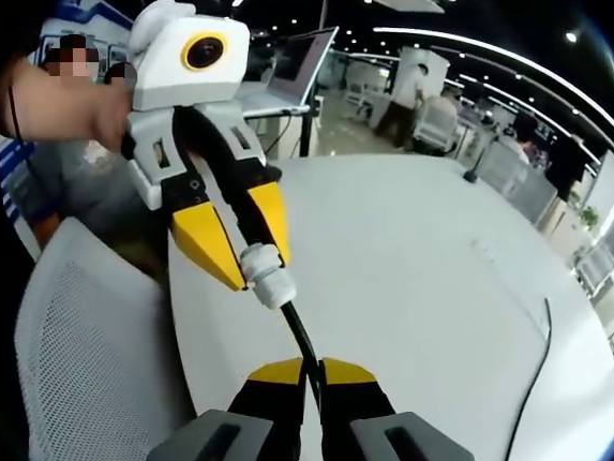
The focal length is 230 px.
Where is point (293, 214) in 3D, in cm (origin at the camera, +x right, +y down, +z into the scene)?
(-2.5, -2.8, 41.4)

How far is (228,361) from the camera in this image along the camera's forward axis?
206 mm

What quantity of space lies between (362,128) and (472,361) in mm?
4187

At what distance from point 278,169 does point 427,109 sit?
2.764 m

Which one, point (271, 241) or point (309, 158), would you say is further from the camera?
point (309, 158)

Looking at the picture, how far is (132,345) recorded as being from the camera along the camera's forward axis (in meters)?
0.180

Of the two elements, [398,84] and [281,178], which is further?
[398,84]

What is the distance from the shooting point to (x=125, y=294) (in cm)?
21.3

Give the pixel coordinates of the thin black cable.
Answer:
(299,330)

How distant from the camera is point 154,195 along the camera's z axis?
0.098 meters

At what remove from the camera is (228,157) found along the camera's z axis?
0.422ft

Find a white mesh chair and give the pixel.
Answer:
[91,369]

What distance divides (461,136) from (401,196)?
3.422 m

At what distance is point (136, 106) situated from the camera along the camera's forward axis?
95 mm

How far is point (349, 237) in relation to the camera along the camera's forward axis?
385 mm

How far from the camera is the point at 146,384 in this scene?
159 mm

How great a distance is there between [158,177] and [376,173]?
0.591 m

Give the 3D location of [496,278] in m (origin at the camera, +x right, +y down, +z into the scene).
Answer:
(0.401, 0.090, 0.347)
